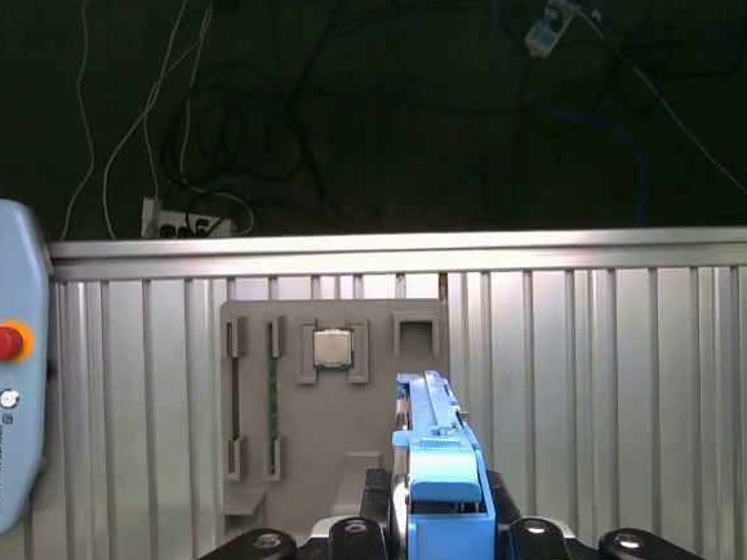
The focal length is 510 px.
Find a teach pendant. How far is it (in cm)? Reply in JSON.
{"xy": [13, 380], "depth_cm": 44.1}
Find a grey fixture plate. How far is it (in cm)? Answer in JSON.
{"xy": [253, 380], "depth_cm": 46.9}
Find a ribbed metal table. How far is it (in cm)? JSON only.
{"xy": [639, 367], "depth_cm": 48.3}
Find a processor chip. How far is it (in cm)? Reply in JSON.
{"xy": [336, 347], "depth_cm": 45.9}
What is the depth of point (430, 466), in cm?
12.8
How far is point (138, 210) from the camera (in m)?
1.311
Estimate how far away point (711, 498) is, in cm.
48.3
